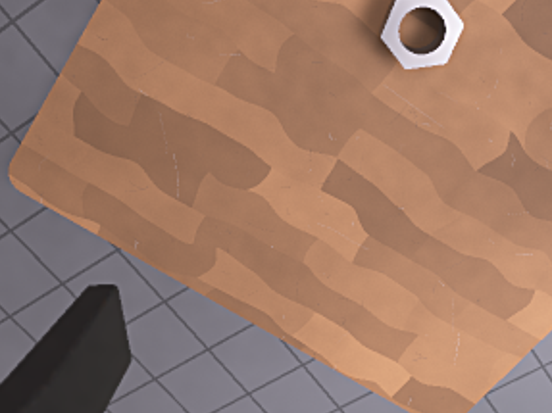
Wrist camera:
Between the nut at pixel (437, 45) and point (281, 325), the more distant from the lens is point (281, 325).
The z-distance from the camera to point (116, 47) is 26.4 centimetres.
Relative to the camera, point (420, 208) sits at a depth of 28.3 centimetres.
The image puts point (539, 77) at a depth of 24.4 centimetres.
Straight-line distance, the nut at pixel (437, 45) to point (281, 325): 18.2 centimetres.
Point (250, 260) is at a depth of 30.8 centimetres.
